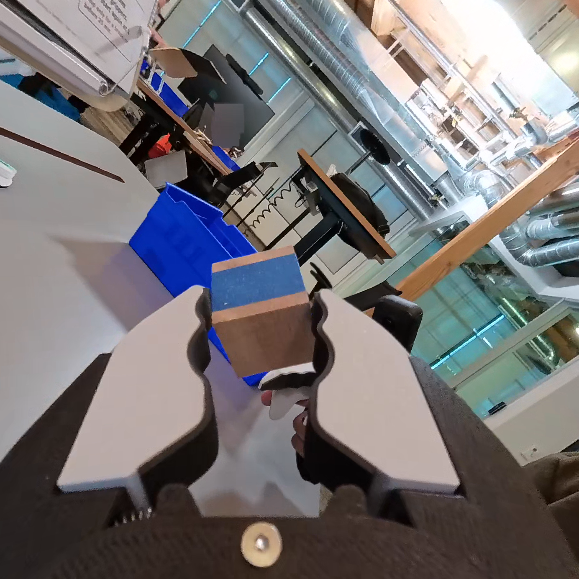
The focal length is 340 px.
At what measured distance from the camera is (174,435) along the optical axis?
0.218ft

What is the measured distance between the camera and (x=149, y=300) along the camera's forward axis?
1.317 ft

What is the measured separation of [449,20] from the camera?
379.2 centimetres

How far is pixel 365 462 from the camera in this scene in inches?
2.53

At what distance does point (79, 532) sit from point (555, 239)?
4703 mm

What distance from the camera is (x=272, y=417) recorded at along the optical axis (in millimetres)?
308

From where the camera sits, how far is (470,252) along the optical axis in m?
2.932

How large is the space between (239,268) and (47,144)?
1.713 ft

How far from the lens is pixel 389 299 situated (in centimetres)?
34.3

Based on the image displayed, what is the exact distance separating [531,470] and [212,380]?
15.84 inches

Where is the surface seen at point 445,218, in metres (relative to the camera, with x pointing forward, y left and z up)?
(4.882, -2.099, 0.931)

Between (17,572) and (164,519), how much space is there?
2.2cm

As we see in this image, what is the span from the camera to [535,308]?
4.907 metres

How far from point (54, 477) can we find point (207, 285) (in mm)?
393

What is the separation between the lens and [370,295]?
2181mm

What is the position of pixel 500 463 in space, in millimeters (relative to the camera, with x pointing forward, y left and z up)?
(66, -41, -35)

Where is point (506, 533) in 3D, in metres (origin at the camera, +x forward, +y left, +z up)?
(0.055, -0.035, -0.040)

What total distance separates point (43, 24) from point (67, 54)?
21 millimetres
